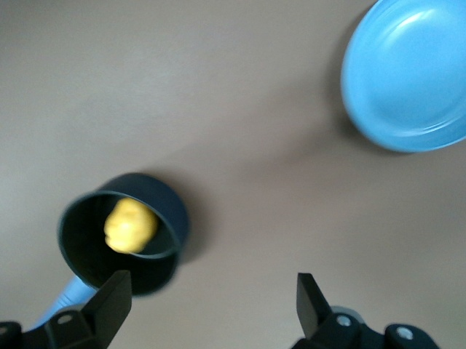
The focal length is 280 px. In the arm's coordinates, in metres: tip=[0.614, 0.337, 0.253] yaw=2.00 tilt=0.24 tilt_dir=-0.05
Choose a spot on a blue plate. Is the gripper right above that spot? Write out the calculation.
Blue plate: at (403, 70)
Going straight down, the gripper lands at: (244, 161)
Gap right in the picture ≈ 0.192 m
Gap up in the picture ≈ 0.118 m
Picture right, in the arm's axes = (cos(yaw), sin(yaw)) = (cos(2.00), sin(2.00)) = (-0.416, 0.909)
Picture up, in the arm's axes = (-sin(yaw), cos(yaw)) = (-0.909, -0.416)
Move = gap right × picture right + gap up × picture up = 0.192 × (-0.416, 0.909) + 0.118 × (-0.909, -0.416) = (-0.187, 0.125) m
Target = tip + move = (0.614, 0.337) + (-0.187, 0.125) = (0.427, 0.462) m
Distance to move = √((-0.187)² + 0.125²) = 0.225 m
Lined up (within 0.02 m)? 0.225 ≥ 0.02, so no
